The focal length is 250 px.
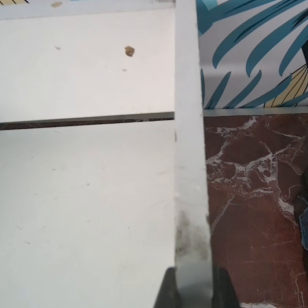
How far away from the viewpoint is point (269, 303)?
0.36 meters

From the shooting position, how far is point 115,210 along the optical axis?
201 millimetres

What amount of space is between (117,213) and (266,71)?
388 mm

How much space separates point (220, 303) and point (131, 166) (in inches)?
5.85

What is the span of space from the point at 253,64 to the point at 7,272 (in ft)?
1.42

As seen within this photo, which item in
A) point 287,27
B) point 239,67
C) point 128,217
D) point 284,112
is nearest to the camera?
point 128,217

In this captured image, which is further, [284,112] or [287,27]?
[284,112]

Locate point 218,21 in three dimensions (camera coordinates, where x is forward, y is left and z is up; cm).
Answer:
(36.9, -10.3, 19.6)

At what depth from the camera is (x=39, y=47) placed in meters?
0.16

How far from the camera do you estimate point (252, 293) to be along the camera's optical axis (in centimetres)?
36.7

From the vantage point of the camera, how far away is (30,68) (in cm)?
17.1

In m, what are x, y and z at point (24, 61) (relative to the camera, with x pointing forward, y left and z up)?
(0.166, 0.077, 0.054)

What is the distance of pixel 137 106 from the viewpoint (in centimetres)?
19.3

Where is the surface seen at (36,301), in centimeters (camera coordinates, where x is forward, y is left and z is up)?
(18.7, 7.5, -9.1)

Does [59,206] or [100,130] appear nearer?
[59,206]

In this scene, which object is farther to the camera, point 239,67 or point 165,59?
point 239,67

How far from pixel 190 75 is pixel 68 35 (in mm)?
83

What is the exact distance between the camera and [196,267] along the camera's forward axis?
0.07 metres

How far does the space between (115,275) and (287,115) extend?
45.6 cm

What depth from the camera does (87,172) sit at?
21.9 centimetres

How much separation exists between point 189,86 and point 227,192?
376mm

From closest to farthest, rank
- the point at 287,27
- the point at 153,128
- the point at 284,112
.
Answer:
the point at 153,128, the point at 287,27, the point at 284,112

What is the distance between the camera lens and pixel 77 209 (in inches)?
8.18
